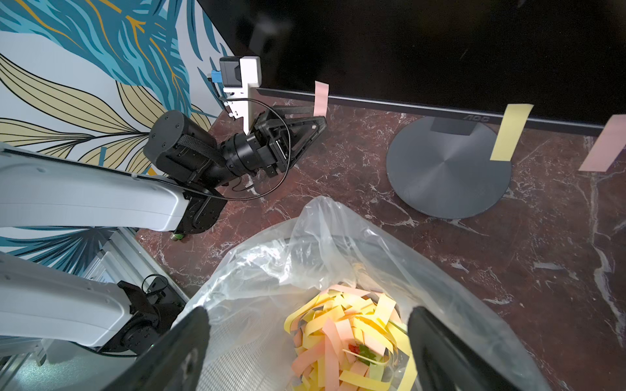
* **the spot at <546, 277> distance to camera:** 0.317 m.
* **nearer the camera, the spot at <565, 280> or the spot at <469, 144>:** The spot at <565, 280>.
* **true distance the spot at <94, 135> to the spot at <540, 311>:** 0.850 m.
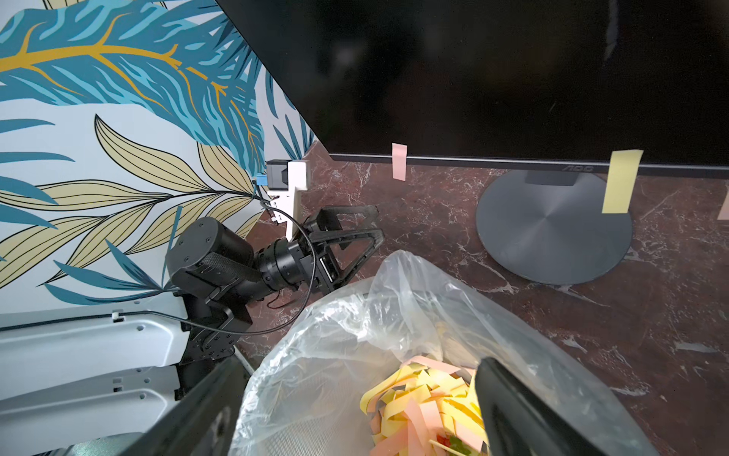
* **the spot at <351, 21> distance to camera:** 0.206 m.
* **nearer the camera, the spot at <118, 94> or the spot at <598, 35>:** The spot at <598, 35>.
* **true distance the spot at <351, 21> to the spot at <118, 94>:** 0.479 m.
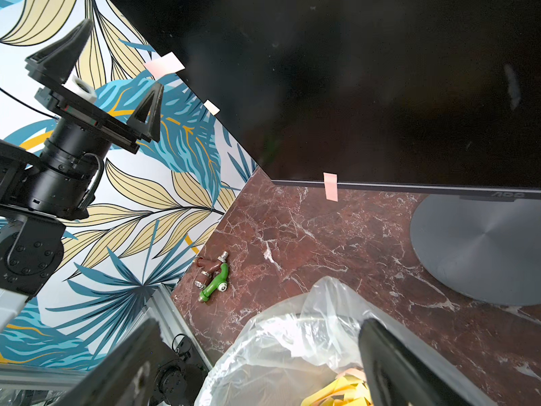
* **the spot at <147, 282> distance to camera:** 0.681 m.
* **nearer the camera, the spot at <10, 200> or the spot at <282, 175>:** The spot at <10, 200>.
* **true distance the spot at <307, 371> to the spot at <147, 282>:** 0.584 m.
